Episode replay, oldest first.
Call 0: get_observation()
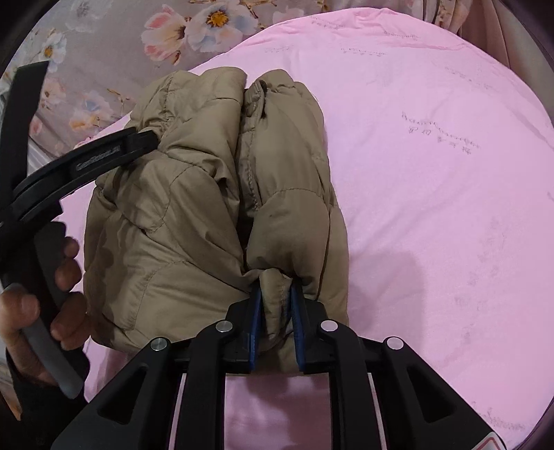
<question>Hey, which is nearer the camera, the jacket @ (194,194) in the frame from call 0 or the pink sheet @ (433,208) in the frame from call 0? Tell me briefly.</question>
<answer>The closer one is the jacket.</answer>
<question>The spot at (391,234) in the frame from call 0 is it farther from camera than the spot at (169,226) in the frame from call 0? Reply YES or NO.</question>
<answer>YES</answer>
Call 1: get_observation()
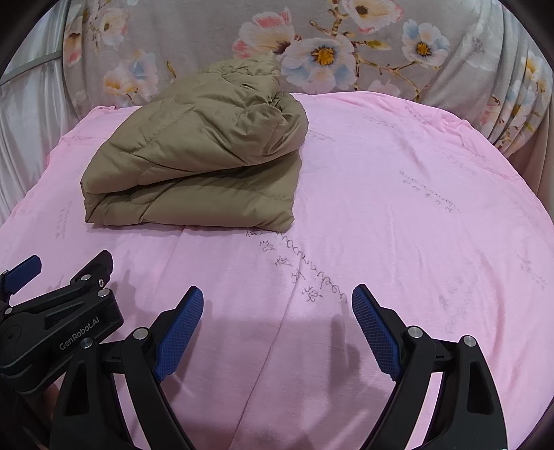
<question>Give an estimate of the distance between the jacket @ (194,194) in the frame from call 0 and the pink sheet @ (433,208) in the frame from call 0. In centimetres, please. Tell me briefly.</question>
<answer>~18.0 cm</answer>
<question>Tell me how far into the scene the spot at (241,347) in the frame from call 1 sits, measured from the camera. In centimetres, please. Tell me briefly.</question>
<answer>11.4 cm or so.</answer>
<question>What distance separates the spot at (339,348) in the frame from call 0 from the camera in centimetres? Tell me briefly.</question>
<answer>That's 6.4 cm.</answer>
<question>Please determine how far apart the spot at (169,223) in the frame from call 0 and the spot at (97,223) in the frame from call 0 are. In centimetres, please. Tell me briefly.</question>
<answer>roughly 9.9 cm</answer>
